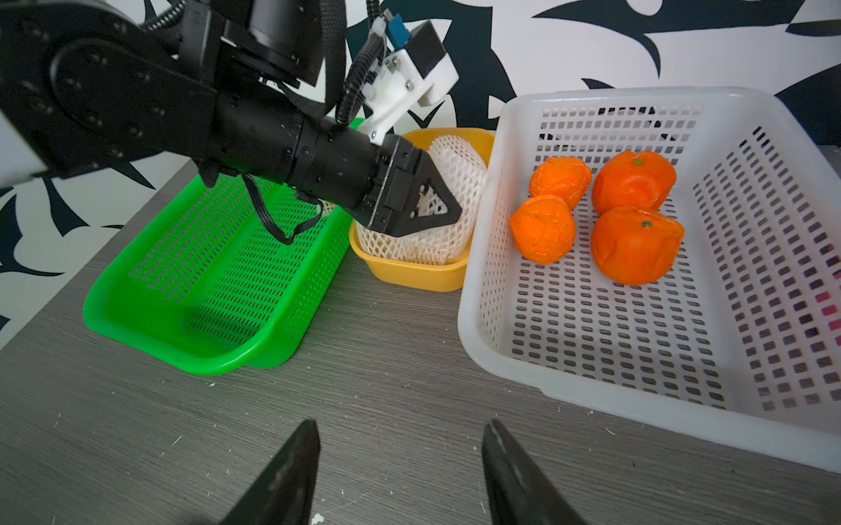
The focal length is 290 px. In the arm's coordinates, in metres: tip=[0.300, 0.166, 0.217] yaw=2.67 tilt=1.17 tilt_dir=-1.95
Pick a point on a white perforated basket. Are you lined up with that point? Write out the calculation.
White perforated basket: pixel (500, 363)
Spot straight below the gripper: (459, 492)
Error right in the picture ≈ 0.042 m
Error up in the picture ≈ 0.058 m
Picture right, in the arm's axes = (cos(yaw), sin(yaw)) = (cos(2.67), sin(2.67)) = (-0.891, 0.454)
Picture up, in the arm's axes = (-sin(yaw), cos(yaw)) = (-0.454, -0.891)
Move = error right × picture right + error up × picture up = 0.042 × (-0.891, 0.454) + 0.058 × (-0.454, -0.891) = (-0.064, -0.033) m
Goal = tip + move = (0.300, 0.166) + (-0.064, -0.033) = (0.236, 0.133) m
Distance to move = √((-0.064)² + (-0.033)²) = 0.072 m
Lined up (within 0.02 m)? 0.072 ≥ 0.02, so no
